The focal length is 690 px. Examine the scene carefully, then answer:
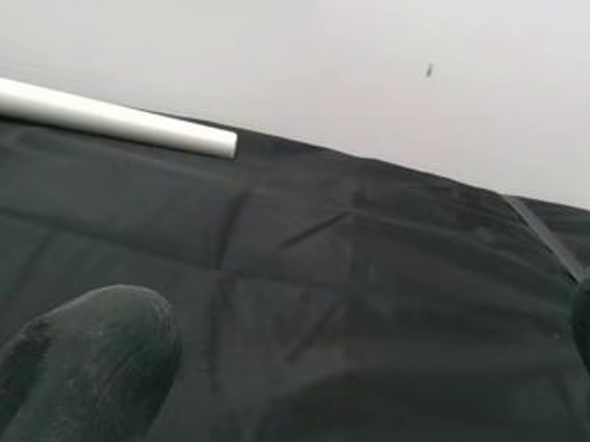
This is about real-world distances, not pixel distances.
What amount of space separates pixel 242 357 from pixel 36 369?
0.752ft

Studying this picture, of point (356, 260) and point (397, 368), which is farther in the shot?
point (356, 260)

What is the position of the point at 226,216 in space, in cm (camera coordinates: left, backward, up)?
(4.6, -46.3, 0.3)

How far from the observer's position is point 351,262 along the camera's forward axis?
1.411 ft

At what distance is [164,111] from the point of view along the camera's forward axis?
0.696 metres

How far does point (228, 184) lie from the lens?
20.63 inches

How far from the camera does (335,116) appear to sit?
696mm

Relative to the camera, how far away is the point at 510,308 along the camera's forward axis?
41.0 centimetres

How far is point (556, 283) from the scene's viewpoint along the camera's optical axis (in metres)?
0.473

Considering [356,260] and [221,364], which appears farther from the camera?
[356,260]

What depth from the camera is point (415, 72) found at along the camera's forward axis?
680 mm

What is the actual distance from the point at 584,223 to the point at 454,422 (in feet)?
1.456

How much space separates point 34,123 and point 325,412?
443 millimetres

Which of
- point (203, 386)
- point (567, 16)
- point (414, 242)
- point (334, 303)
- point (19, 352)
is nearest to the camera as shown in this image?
point (19, 352)

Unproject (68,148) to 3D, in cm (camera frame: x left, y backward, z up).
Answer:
(17.5, -53.5, 5.6)

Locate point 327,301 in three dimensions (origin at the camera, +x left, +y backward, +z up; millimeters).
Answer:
(-17, -368, -43)

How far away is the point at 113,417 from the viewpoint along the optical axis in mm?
74

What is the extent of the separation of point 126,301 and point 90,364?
16 millimetres

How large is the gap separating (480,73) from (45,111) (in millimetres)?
411

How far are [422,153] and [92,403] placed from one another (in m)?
0.658

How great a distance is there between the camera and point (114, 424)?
0.246 ft

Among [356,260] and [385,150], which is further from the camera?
[385,150]

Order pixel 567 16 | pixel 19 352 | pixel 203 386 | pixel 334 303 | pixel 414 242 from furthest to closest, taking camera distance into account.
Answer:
1. pixel 567 16
2. pixel 414 242
3. pixel 334 303
4. pixel 203 386
5. pixel 19 352
